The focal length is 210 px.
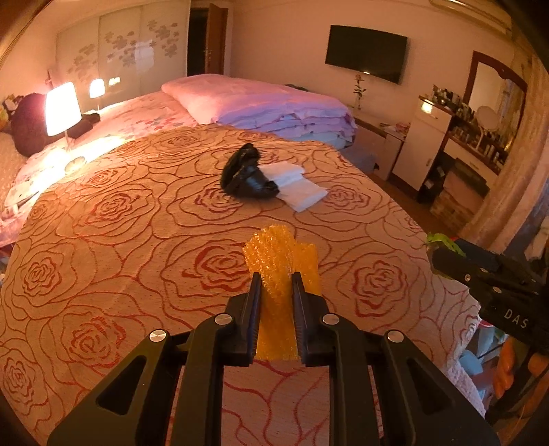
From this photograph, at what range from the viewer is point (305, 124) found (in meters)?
0.877

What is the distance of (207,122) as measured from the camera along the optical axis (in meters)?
0.683

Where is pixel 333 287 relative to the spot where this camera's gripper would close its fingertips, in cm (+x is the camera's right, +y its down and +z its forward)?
(5.2, 1.7, 4.5)

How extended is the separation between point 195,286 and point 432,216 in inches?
67.93

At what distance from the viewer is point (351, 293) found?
173 mm

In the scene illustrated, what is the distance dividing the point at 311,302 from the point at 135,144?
1.586ft

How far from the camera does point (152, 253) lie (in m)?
0.174

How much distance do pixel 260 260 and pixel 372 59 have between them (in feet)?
7.481

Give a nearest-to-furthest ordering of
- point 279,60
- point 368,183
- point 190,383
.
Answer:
point 190,383 → point 368,183 → point 279,60

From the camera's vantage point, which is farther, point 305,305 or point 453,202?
point 453,202

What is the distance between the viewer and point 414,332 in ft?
0.478

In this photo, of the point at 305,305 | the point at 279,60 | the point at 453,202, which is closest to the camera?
the point at 305,305

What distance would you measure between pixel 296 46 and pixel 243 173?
9.744ft

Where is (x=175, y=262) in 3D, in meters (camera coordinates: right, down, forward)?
(-0.088, 0.031, 0.172)

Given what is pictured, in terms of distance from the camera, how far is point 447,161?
4.128 ft

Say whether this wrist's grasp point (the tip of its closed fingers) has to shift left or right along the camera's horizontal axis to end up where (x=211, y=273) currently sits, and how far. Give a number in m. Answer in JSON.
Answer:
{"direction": "left", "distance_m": 0.053}

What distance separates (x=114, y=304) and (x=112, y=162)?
317 mm

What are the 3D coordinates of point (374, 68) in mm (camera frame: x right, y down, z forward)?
(962, -1541, 1425)

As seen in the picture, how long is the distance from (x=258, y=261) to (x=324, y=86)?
2662 millimetres

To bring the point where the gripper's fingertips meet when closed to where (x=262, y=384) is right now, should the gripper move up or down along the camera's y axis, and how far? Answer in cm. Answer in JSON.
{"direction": "down", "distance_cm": 6.9}

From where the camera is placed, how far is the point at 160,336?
63mm

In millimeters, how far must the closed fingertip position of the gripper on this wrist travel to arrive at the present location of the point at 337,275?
81

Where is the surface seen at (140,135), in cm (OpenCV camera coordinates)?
(-58.2, -40.3, 72.2)

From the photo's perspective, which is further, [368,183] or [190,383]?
[368,183]

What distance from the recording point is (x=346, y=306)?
6.41 inches

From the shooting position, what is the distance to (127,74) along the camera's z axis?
2.015 meters

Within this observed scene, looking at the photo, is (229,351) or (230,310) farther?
(230,310)
